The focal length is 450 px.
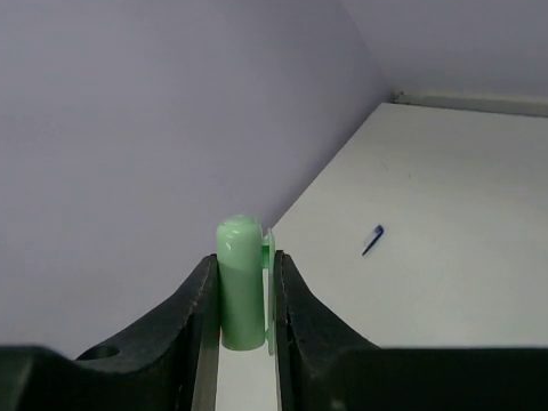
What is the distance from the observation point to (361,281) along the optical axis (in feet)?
1.92

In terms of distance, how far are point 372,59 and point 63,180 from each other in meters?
0.56

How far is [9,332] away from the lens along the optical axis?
25.39 inches

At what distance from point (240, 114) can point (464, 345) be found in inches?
18.42

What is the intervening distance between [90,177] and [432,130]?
51.5 centimetres

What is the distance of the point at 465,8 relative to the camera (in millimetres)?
566

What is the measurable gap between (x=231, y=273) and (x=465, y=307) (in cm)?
42.0

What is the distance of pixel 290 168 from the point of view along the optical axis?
798mm

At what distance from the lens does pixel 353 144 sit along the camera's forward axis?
2.636 feet

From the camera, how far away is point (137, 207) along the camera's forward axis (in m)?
0.69

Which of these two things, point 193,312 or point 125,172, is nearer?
point 193,312

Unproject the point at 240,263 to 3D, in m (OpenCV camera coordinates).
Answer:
(-0.010, 0.017, 0.135)

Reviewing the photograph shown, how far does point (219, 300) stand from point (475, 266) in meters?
0.46

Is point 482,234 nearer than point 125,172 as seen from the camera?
Yes

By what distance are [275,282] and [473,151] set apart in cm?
57.4

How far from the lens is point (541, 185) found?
51.3cm

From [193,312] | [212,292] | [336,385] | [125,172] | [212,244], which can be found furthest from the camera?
[212,244]

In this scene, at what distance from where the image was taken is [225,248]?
137 millimetres

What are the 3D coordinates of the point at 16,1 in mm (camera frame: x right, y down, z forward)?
(-321, -254, 551)

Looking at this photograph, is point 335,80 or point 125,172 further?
point 335,80

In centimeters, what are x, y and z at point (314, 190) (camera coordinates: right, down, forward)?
(7.0, -2.7, 78.5)

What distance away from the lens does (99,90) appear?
62.2 cm

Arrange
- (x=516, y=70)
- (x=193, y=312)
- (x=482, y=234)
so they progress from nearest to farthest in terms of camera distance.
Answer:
(x=193, y=312)
(x=482, y=234)
(x=516, y=70)
